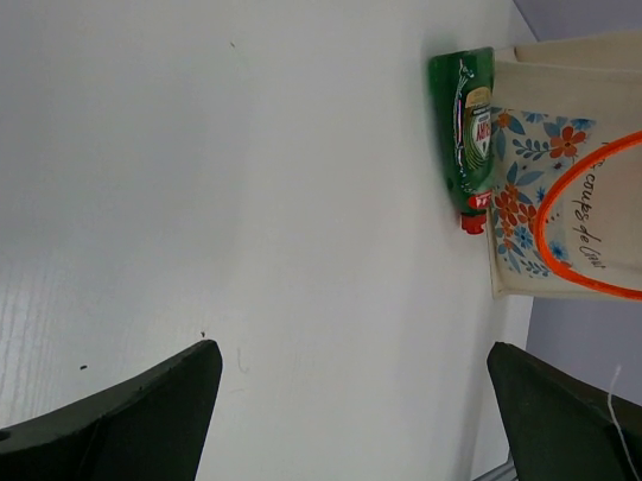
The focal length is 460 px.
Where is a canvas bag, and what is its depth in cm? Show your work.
Pixel: (601, 118)
Edges: (610, 297), (618, 33)
Size in pixels = sqrt((618 - 610)^2 + (297 - 33)^2) = 264 px
Real size: about 30.7 cm
Depth = focal length * real size / size in pixels = 460 * 30.7 / 264 = 53.5 cm
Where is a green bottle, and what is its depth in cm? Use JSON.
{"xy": [461, 76], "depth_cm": 46.8}
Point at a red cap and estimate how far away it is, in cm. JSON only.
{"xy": [474, 225], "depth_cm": 56.2}
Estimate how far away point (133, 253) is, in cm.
27.4
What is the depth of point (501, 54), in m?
0.609
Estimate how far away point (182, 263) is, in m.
0.299
